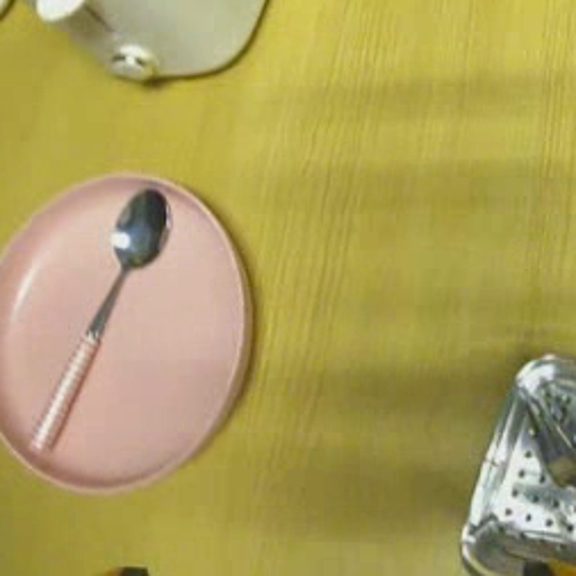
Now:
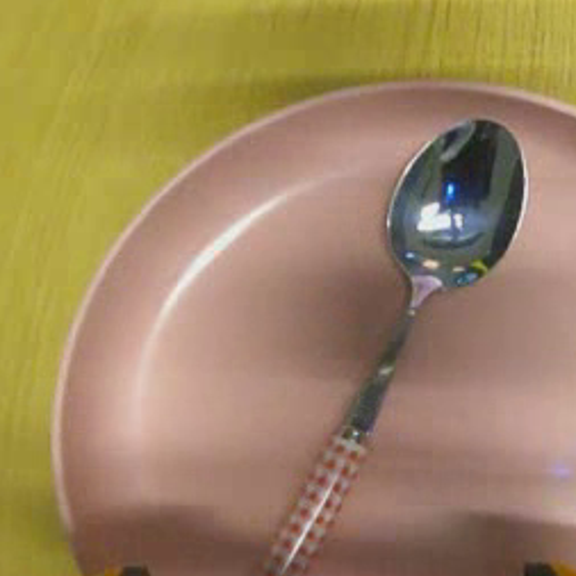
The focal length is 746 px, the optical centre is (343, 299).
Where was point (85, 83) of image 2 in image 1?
[2, 171]
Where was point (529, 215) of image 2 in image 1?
[166, 239]
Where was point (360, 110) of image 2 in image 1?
[100, 191]
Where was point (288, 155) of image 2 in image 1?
[73, 214]
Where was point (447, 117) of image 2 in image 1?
[139, 188]
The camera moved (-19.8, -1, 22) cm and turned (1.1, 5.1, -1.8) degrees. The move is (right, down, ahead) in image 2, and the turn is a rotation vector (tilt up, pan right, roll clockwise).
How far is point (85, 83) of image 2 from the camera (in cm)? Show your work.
In image 1: (2, 171)
Lens distortion: too large to triangulate
Depth ≈ 28.1 cm
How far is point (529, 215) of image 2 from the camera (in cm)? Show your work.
In image 1: (166, 239)
Lens distortion: too large to triangulate
Depth ≈ 21.4 cm
